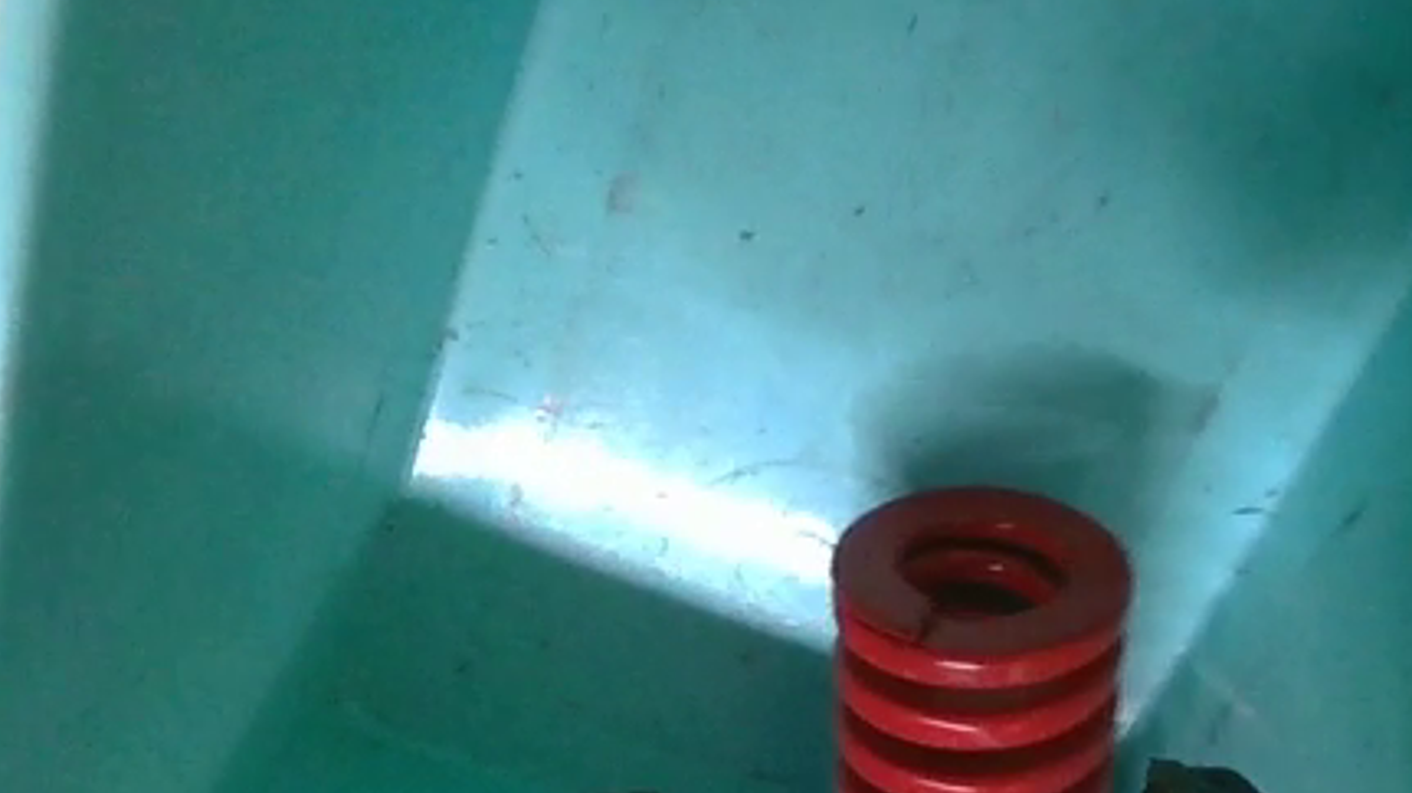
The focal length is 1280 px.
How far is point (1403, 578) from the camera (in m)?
0.121
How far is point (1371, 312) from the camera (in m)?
0.132
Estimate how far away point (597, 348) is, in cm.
13.3
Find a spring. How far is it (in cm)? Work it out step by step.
Position in the image: (977, 755)
Edge pixels: (837, 761), (1112, 761)
Size in pixels = 1112 - 837 = 275 px
Real size: about 2.8 cm
Depth = focal length * real size / size in pixels = 1280 * 2.8 / 275 = 13.0 cm
